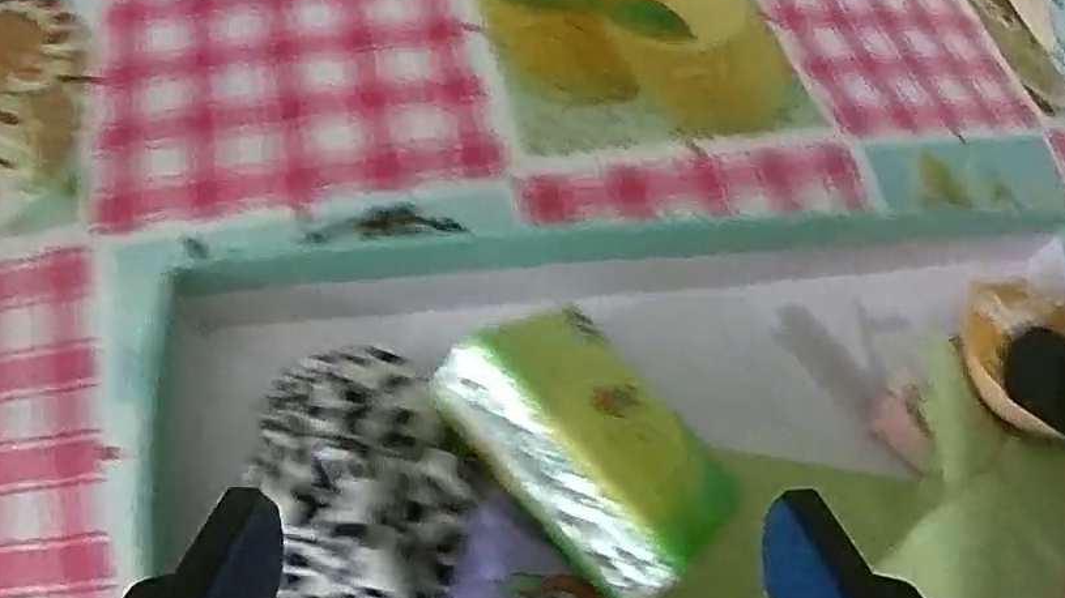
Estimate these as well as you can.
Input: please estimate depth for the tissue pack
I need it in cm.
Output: about 15.2cm
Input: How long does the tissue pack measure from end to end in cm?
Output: about 6.2cm
